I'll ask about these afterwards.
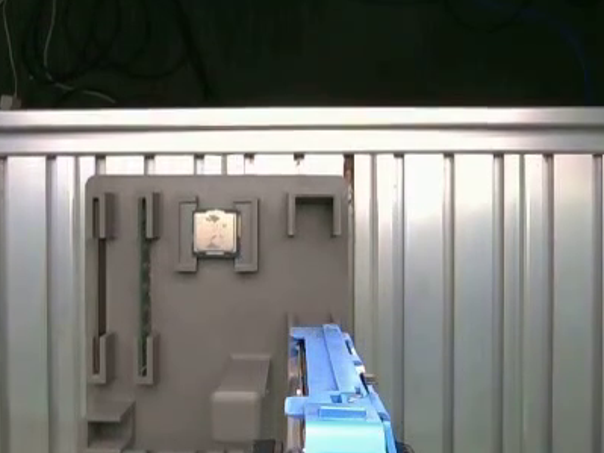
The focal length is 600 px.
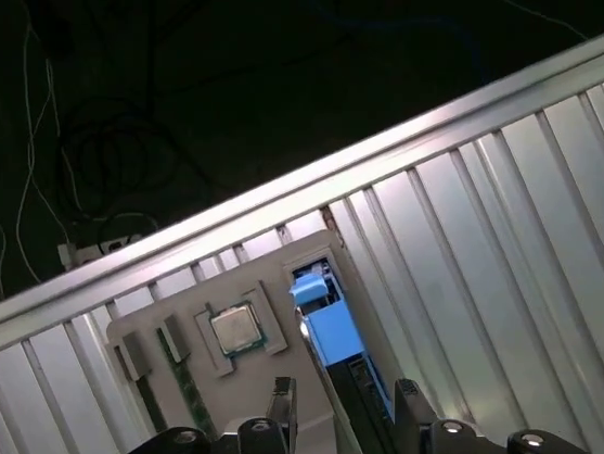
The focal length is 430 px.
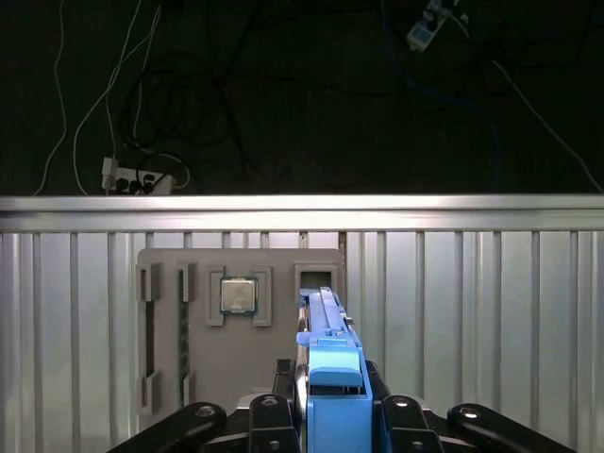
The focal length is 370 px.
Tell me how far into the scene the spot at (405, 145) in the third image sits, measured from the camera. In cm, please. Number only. 121.8
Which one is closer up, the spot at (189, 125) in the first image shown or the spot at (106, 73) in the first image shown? spot at (189, 125) in the first image shown
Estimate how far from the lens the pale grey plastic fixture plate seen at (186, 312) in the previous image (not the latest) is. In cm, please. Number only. 35.4
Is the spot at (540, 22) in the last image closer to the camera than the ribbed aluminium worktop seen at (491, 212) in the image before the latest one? no
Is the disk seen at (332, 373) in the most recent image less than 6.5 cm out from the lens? no
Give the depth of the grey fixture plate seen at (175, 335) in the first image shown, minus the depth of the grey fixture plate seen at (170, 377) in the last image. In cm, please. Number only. 9.2
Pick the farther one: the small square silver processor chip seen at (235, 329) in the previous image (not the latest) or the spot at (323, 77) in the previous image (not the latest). spot at (323, 77) in the previous image (not the latest)
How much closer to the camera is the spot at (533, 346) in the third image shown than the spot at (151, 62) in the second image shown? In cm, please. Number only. 83.0
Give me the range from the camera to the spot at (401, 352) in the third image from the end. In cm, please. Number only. 48.0
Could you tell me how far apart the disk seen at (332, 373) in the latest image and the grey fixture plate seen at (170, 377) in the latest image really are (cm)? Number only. 31.3
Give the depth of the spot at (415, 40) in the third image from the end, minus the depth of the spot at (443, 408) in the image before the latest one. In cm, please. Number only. 94.9
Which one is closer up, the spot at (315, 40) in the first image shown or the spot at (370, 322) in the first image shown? spot at (370, 322) in the first image shown
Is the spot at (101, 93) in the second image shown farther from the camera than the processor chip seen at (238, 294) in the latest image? yes
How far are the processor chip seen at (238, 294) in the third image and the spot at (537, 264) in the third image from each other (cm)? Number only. 30.7
